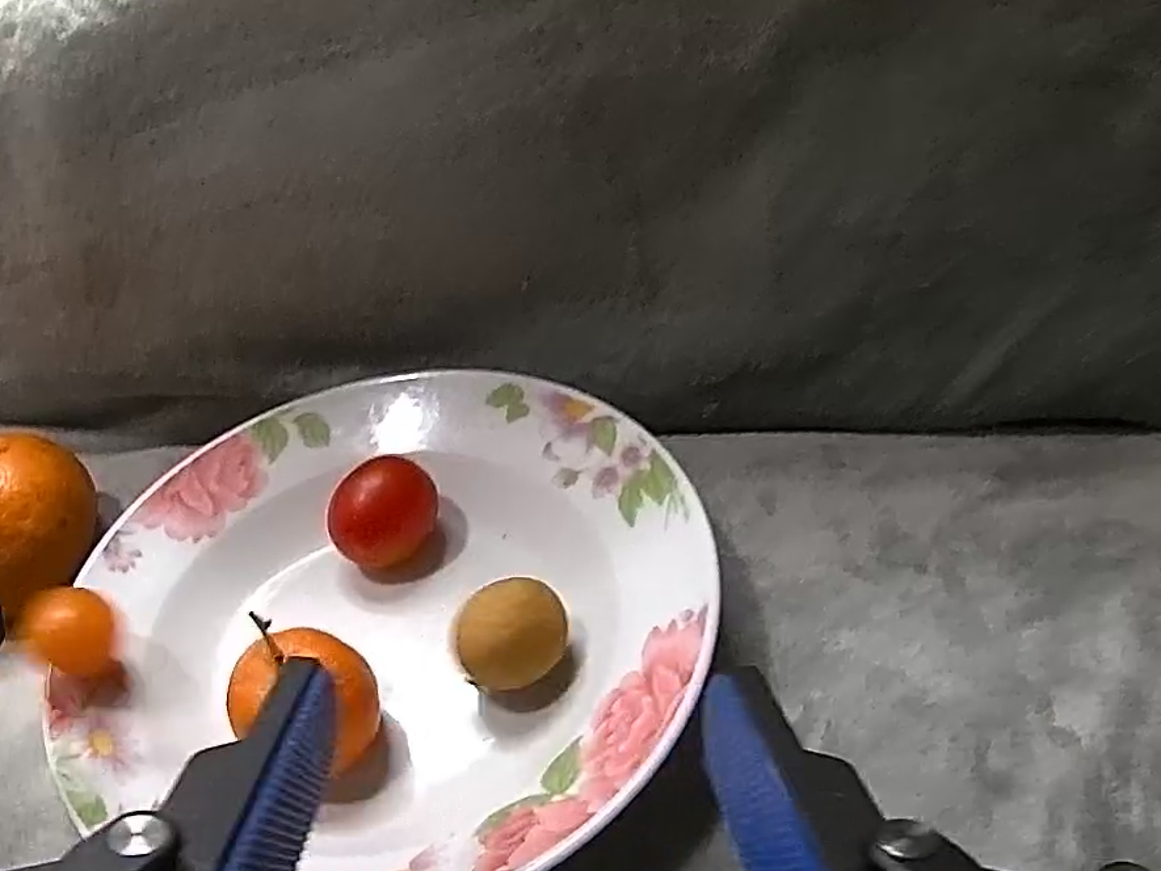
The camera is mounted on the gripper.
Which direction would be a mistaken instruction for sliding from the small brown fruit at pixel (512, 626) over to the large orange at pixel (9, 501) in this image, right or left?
right
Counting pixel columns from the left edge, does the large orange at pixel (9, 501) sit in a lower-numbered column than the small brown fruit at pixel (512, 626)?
yes
